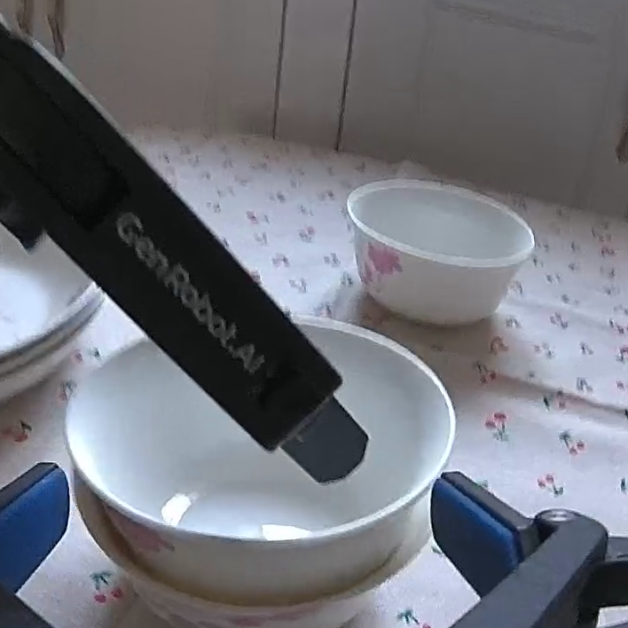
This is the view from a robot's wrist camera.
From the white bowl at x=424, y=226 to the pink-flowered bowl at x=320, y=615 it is 30.8 cm.
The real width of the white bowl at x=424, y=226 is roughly 8.7 cm.
